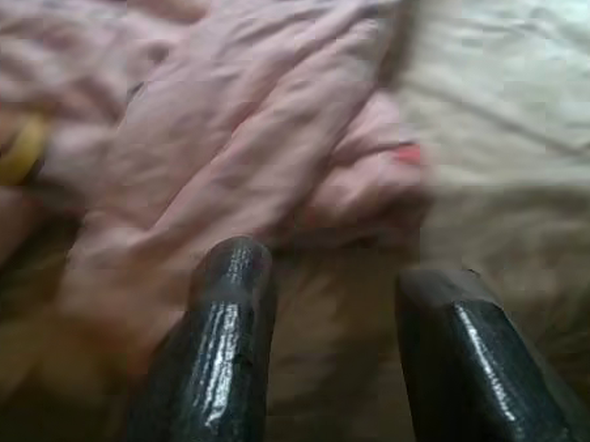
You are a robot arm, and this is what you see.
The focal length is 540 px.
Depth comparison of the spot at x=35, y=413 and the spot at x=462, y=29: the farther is the spot at x=462, y=29.
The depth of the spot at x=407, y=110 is 40.6 centimetres.
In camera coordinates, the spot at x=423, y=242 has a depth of 31.4 centimetres.
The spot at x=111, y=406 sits 26.1 centimetres from the camera.
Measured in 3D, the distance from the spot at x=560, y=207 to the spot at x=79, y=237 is 29.7 centimetres.
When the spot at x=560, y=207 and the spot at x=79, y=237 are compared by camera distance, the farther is the spot at x=560, y=207.
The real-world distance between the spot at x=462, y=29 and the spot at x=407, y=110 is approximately 22.5 centimetres.
